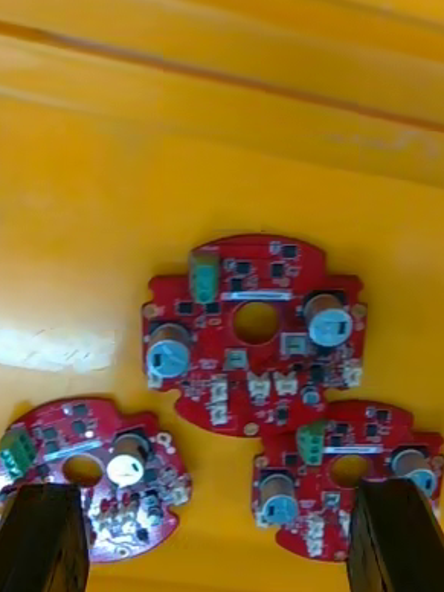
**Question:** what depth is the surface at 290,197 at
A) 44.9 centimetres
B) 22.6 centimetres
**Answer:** B

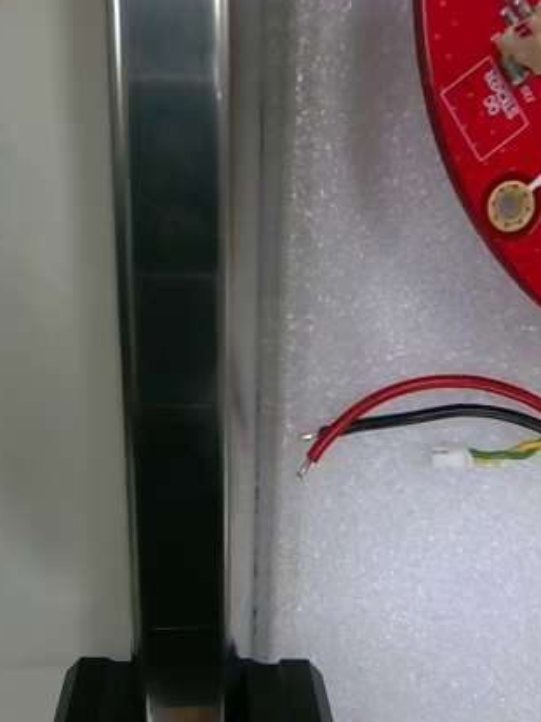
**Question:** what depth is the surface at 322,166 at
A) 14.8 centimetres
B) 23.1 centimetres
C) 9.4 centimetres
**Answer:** C

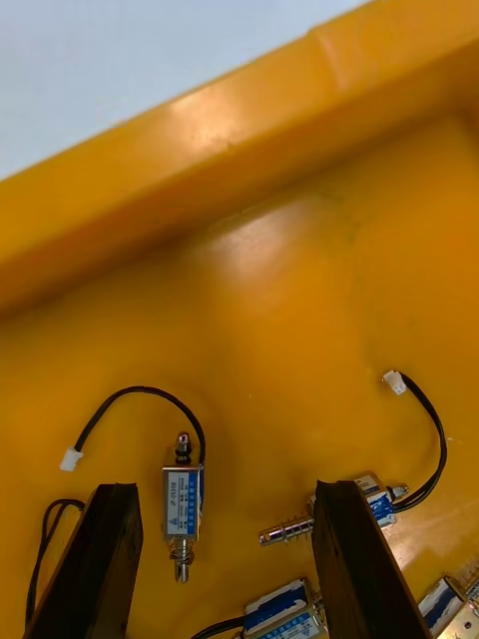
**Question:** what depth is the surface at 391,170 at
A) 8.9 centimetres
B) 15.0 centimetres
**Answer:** B

